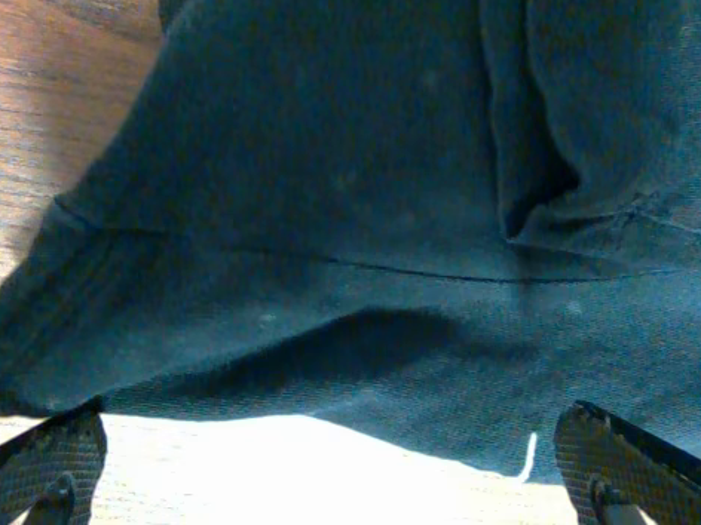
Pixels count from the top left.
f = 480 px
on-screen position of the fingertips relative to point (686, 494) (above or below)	above
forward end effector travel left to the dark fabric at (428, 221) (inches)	1.3
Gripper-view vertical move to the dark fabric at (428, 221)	up
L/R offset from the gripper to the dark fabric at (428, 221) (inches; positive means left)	-0.9
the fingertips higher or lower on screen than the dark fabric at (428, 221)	lower
